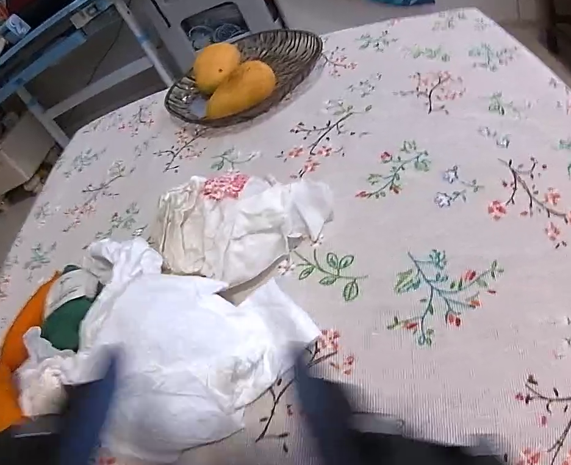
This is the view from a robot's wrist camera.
the camera and the orange bag at (7, 368) less than 10 centimetres apart? Reply YES or NO. -> NO
the camera and the wicker dish at (298, 53) less than 13 centimetres apart? Reply YES or NO. -> NO
the camera and the spot at pixel (386, 225) less than 40 centimetres apart? Reply YES or NO. -> YES
the camera and the spot at pixel (349, 90) less than 10 centimetres apart? Reply YES or NO. -> NO
the camera and the white paper at (201, 346) less than 9.8 centimetres apart? Reply YES or NO. -> NO
